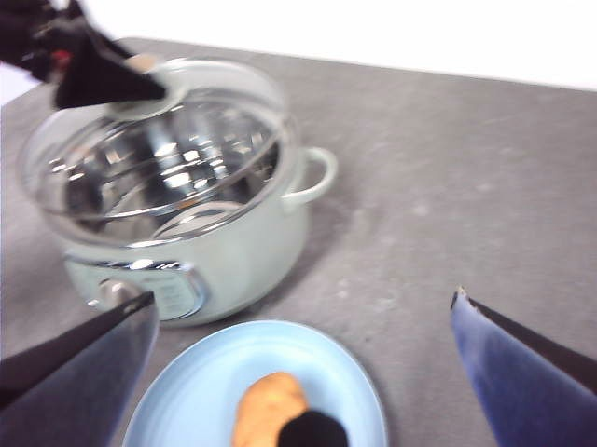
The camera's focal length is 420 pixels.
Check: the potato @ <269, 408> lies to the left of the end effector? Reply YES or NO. YES.
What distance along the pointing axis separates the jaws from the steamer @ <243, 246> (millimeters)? It's 206 millimeters.
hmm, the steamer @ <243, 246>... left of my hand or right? Left for the steamer @ <243, 246>.
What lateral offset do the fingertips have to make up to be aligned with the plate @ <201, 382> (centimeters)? It's 9 centimeters to the left.
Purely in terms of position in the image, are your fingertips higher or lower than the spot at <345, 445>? The fingertips are higher in the image.
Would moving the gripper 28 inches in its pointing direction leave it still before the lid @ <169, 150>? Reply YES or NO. NO.
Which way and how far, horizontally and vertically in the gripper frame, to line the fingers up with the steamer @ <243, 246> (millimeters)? It's 52 millimeters to the left and 74 millimeters down.
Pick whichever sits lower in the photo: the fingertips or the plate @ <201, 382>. The plate @ <201, 382> is lower in the photo.
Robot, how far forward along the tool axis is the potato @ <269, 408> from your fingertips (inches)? Approximately 5 inches.
